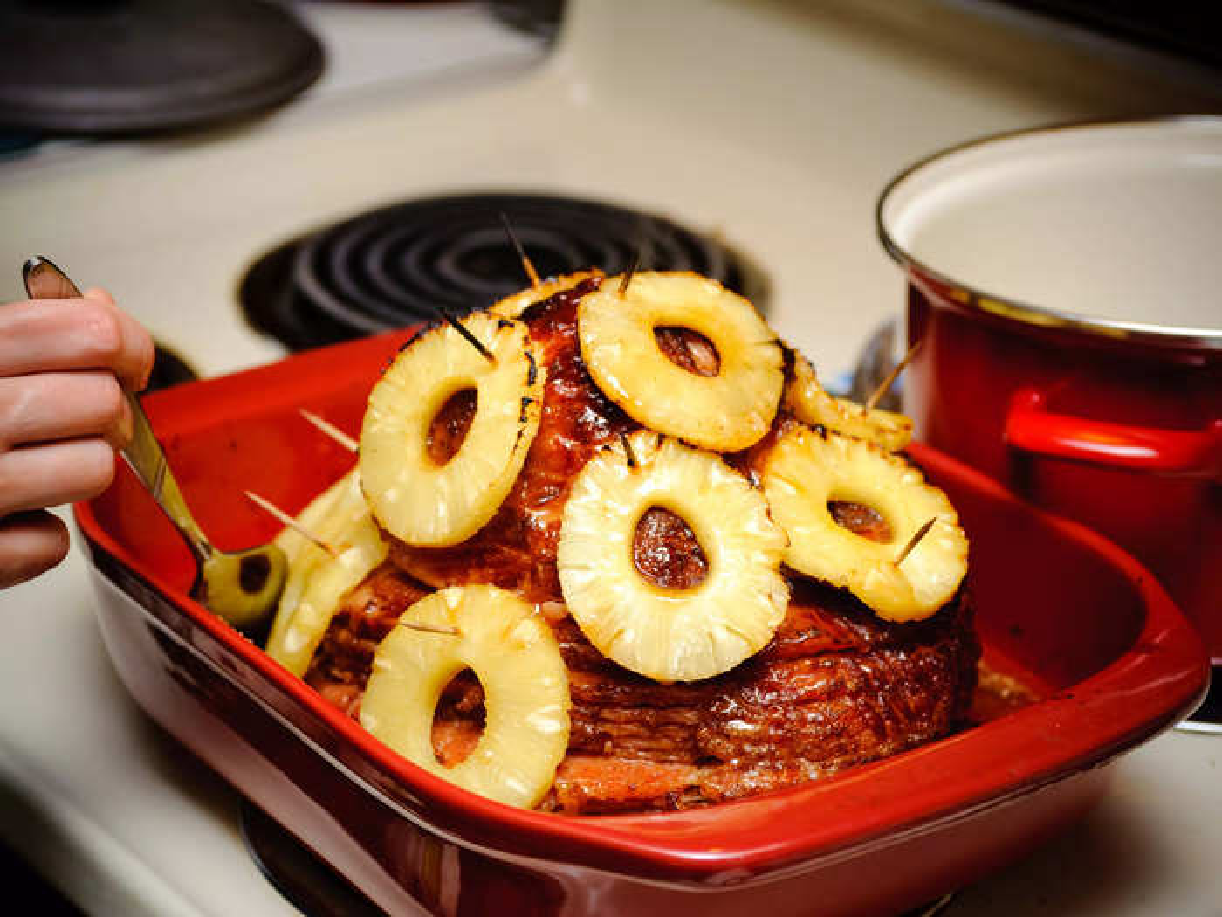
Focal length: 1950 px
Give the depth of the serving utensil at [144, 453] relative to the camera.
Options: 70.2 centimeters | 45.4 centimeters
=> 70.2 centimeters
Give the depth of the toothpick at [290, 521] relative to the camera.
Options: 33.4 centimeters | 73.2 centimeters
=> 73.2 centimeters
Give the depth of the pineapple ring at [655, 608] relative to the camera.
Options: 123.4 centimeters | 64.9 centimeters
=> 64.9 centimeters
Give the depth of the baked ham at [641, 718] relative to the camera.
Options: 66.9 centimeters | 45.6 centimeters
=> 66.9 centimeters
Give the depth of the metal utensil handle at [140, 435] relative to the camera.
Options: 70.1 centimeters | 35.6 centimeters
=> 70.1 centimeters
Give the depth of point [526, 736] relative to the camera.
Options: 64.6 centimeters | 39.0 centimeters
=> 64.6 centimeters
